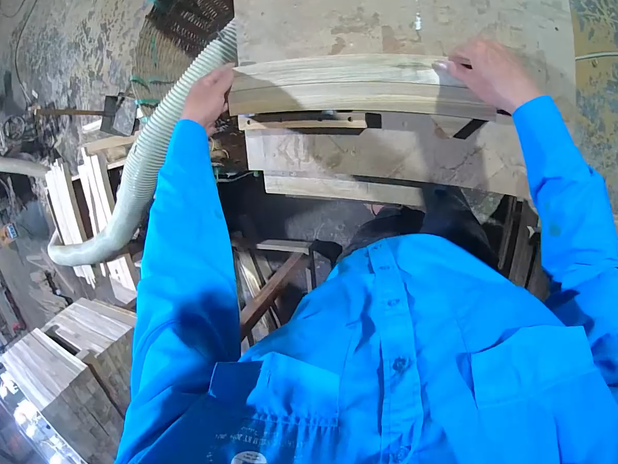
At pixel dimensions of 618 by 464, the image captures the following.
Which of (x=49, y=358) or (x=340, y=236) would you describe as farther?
(x=340, y=236)

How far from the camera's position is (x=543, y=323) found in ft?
0.695

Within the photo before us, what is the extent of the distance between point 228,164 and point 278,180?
1.316 ft

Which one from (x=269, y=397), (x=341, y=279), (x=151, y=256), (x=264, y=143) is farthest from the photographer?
(x=264, y=143)

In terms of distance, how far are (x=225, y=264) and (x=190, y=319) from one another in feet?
0.349

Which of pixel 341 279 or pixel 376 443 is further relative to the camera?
pixel 341 279

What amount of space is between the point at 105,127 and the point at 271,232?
1510mm

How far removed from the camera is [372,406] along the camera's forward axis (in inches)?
8.43

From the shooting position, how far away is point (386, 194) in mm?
585

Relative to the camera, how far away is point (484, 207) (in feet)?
4.135

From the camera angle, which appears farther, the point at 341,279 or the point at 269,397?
the point at 341,279

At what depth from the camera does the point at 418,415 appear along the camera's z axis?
0.609ft

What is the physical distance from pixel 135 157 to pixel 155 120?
0.458ft

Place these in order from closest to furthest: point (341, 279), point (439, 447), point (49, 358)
point (439, 447)
point (341, 279)
point (49, 358)

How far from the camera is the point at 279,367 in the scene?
0.239 m

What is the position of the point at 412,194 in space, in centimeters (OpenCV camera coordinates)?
(19.1, -7.1, 56.7)

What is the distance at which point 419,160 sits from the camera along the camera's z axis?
51.6 centimetres

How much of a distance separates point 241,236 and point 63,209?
1.169 metres

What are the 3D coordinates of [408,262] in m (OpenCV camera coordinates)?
(0.126, 0.037, 0.390)

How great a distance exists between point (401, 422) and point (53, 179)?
2.238 m

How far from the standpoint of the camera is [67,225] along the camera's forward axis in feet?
5.227

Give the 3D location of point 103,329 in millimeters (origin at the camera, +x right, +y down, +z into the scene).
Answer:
(-719, 328, 914)

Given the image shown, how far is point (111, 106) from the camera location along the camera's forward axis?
1797 millimetres
